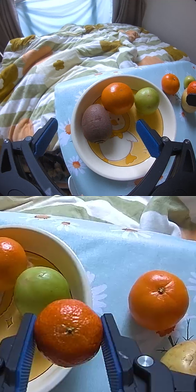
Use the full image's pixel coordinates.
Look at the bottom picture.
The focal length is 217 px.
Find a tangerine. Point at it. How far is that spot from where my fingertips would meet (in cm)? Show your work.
Where the fingertips would meet: pixel (68, 325), depth ≈ 12.9 cm
Tangerine: pixel (68, 331), depth ≈ 9.6 cm
Ahead = object depth - fingertip depth = 9.6 - 12.9 = -3.3 cm
Right of the fingertips ≈ 0.0 cm
Down from the fingertips ≈ -0.6 cm
Straight-line distance = √(ahead² + right² + down²) = √((-3.3)² + 0.0² + (-0.6)²) = 3.4 cm
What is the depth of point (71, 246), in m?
0.266
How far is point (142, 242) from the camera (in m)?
0.256
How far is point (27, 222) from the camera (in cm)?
30.0
